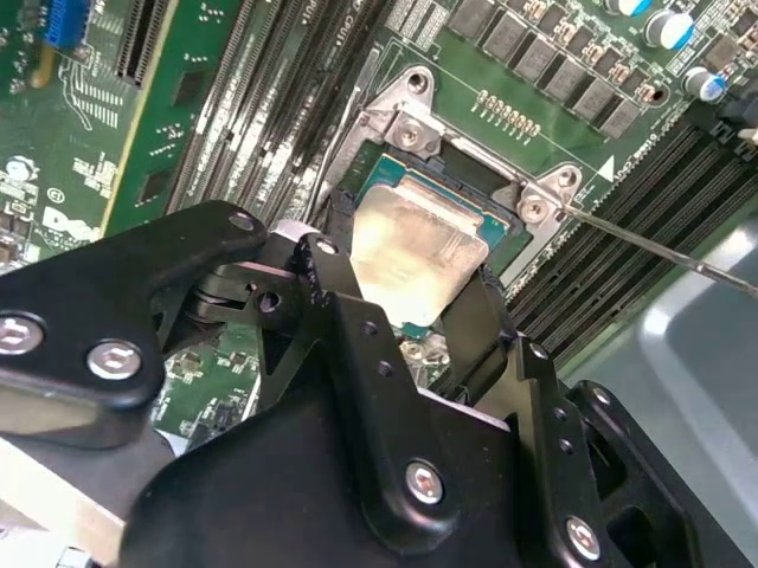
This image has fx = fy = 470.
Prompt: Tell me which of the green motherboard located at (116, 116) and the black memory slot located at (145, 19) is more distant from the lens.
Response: green motherboard

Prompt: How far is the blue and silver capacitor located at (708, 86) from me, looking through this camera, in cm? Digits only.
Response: 12.5

